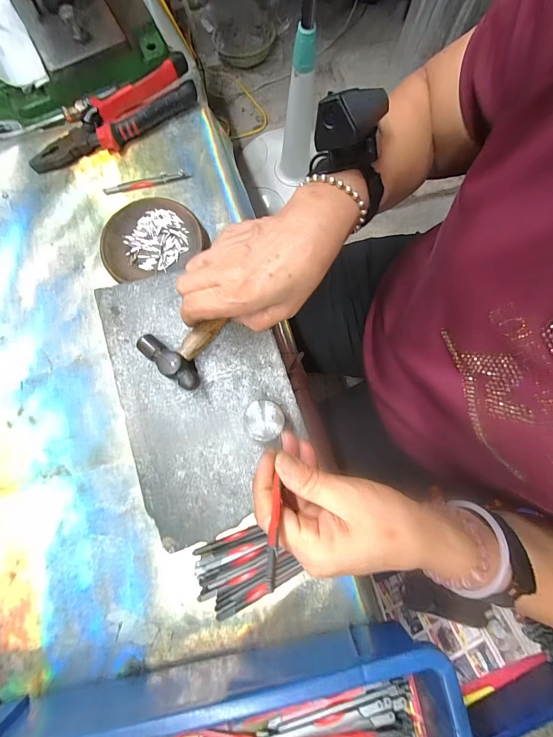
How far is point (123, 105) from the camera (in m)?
0.360
